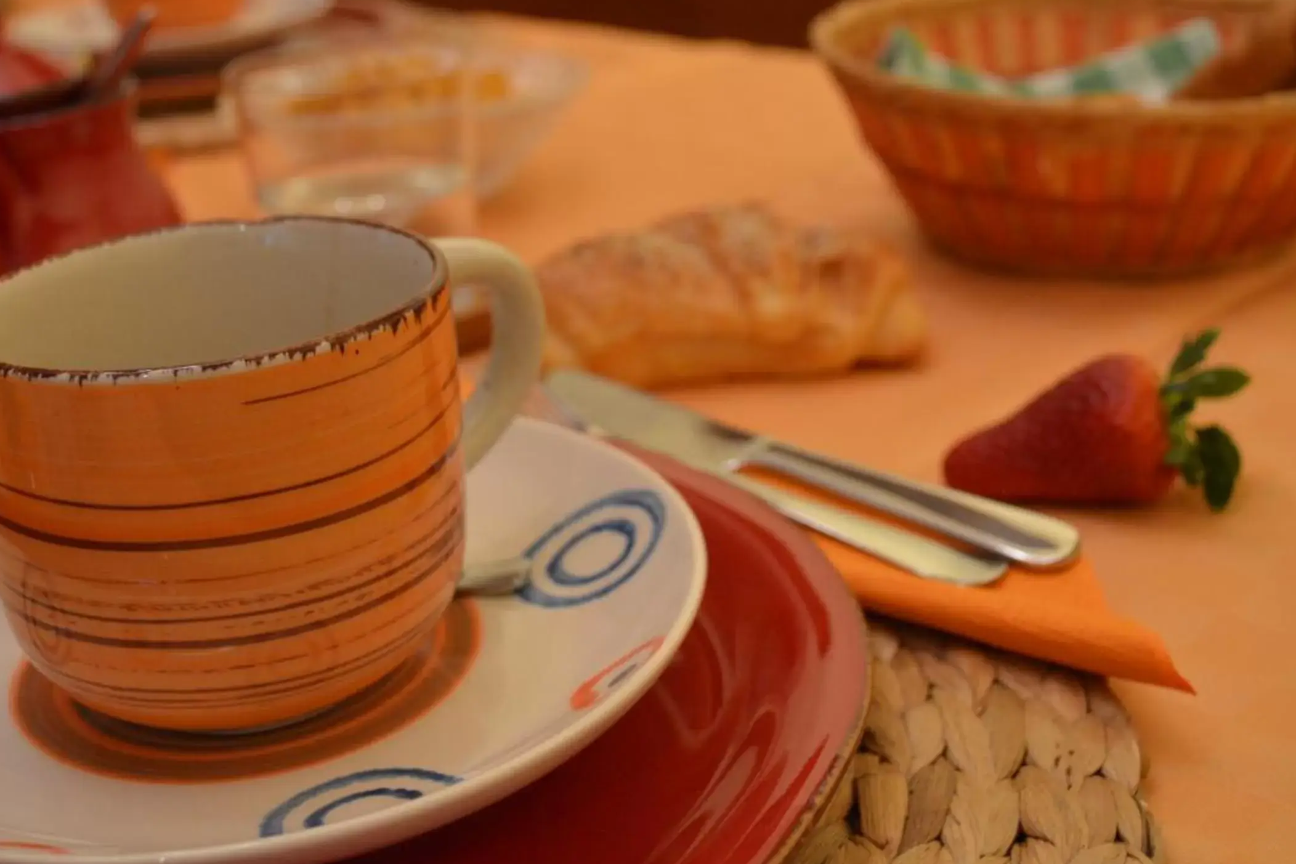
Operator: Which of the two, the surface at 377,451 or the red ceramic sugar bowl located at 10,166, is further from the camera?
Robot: red ceramic sugar bowl located at 10,166
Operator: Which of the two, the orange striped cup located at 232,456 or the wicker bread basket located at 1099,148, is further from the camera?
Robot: wicker bread basket
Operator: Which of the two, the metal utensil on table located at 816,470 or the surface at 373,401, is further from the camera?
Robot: metal utensil on table located at 816,470
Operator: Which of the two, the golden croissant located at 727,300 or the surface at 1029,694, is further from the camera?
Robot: golden croissant located at 727,300
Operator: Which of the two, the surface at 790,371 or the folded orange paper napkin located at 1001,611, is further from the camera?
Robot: surface at 790,371
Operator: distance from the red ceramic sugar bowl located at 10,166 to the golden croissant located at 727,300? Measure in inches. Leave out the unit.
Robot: 8.5
